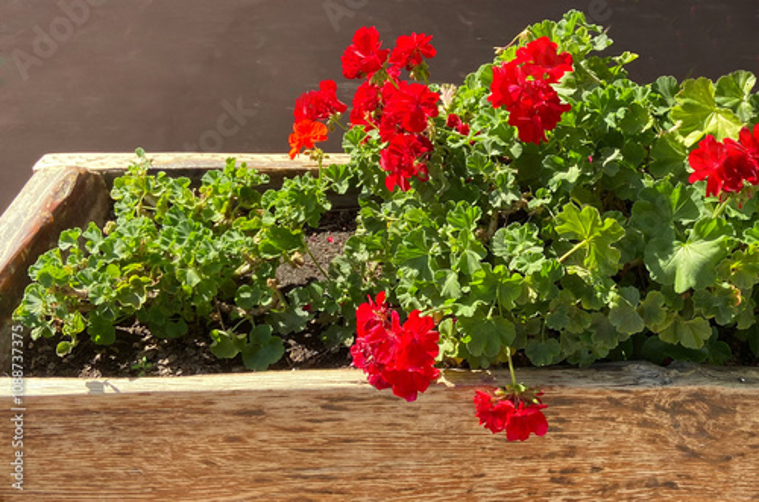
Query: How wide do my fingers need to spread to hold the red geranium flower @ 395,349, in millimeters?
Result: 93
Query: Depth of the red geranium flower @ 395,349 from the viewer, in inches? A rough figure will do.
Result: 53
